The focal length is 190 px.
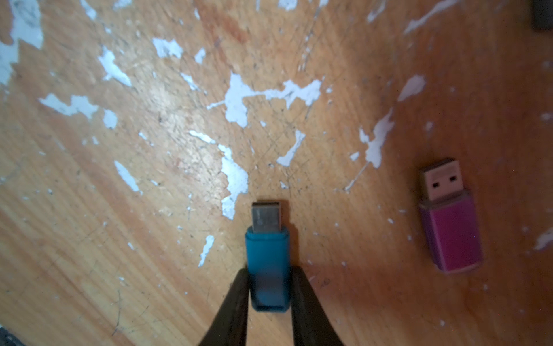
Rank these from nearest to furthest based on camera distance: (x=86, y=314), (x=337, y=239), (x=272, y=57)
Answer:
(x=272, y=57) < (x=337, y=239) < (x=86, y=314)

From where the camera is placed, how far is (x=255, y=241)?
0.277ft

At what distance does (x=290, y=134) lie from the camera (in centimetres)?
7.8

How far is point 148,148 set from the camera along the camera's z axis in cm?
8.2

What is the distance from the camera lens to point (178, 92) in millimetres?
75

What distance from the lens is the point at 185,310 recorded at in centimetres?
11.0

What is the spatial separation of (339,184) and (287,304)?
60mm

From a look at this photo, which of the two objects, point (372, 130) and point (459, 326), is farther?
point (459, 326)

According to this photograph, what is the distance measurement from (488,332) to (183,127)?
18.3 centimetres

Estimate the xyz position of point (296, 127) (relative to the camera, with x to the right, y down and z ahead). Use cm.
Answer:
(1.0, -1.6, 7.7)

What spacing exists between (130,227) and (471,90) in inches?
6.03

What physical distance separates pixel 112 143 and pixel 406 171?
12.4 centimetres

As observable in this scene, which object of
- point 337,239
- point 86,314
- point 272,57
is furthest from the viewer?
point 86,314

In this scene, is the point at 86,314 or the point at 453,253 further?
the point at 86,314

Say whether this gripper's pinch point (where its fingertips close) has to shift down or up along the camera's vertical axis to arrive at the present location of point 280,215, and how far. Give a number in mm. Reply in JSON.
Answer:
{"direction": "up", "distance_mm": 32}

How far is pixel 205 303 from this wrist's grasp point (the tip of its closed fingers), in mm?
43

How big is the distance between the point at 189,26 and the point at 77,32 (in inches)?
1.65

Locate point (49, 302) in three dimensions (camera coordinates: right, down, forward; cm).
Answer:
(-13.0, 7.3, 11.4)

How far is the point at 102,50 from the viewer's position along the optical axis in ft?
0.235

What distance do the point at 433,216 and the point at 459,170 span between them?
0.019m

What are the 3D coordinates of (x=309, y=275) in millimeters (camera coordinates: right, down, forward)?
(19, 50, 98)

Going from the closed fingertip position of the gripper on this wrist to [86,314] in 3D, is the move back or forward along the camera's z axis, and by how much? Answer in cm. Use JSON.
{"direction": "forward", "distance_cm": 2.0}

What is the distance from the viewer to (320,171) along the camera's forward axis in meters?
0.082

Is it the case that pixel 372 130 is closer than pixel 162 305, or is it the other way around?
pixel 372 130

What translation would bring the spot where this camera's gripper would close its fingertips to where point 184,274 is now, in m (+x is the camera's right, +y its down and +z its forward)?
(-0.047, 0.001, 0.007)

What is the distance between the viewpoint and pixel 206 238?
0.094 meters

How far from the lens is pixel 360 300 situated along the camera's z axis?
102 mm
